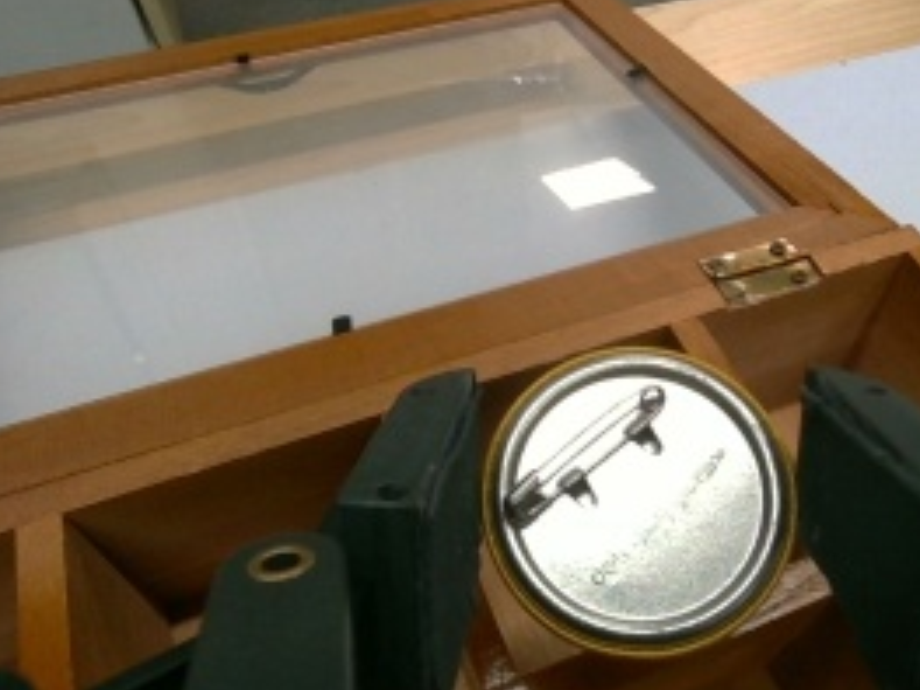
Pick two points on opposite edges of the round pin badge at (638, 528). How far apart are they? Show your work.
Actual size ~ 3.7 cm
Edges: (638, 352), (638, 656)
Size in the image = 656 - 352 = 304 px
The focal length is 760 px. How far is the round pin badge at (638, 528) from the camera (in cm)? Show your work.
Depth = focal length * actual size / size in the image = 760 * 3.7 / 304 = 9.2 cm
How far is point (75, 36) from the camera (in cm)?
117.1
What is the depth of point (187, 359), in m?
0.194
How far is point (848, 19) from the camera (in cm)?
35.7
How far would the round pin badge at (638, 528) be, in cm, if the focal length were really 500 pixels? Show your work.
Depth = focal length * actual size / size in the image = 500 * 3.7 / 304 = 6.1 cm
